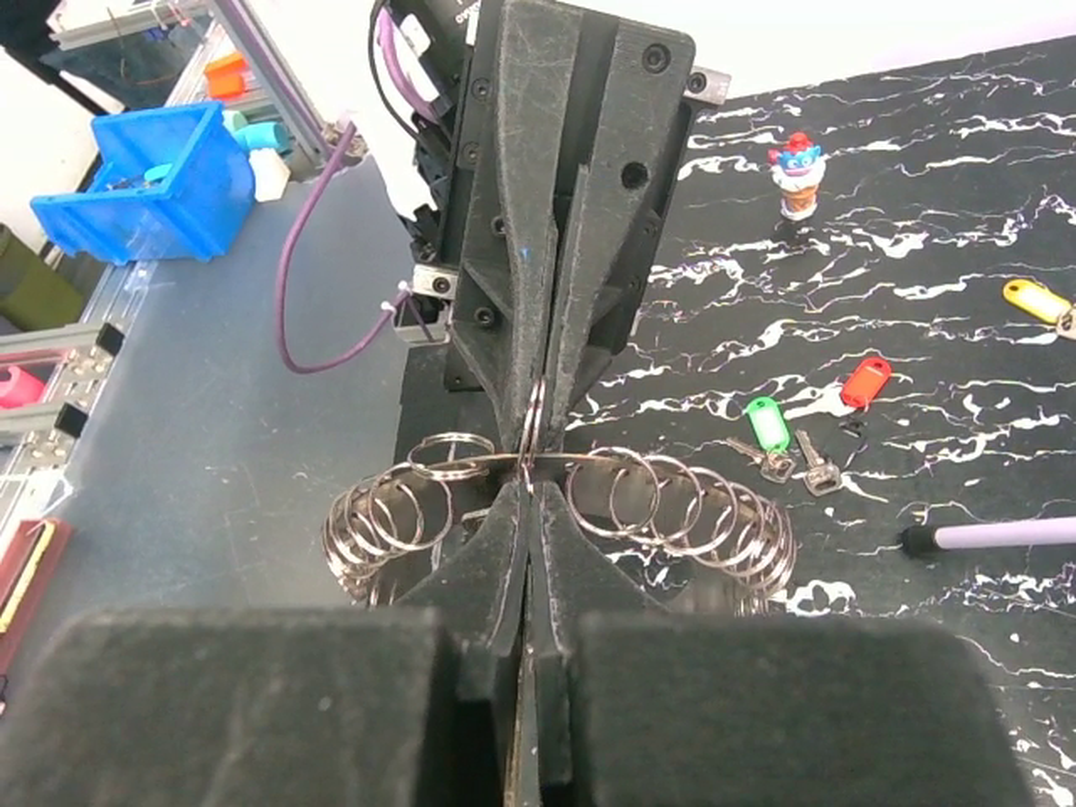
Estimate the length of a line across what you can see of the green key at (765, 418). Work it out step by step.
Real size ≈ 4.5 cm
Edges: (758, 399), (779, 451)
Size in the image = √((779 − 758)² + (451 − 399)²) = 56 px
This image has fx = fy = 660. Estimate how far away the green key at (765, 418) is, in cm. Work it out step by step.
Distance = focal length × real size / size in the image = 660 × 4.5 / 56 = 53.0 cm
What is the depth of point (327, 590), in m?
0.531
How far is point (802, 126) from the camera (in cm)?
65.8
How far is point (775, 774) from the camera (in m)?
0.029
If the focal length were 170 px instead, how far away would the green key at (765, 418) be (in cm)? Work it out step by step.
Distance = focal length × real size / size in the image = 170 × 4.5 / 56 = 13.7 cm
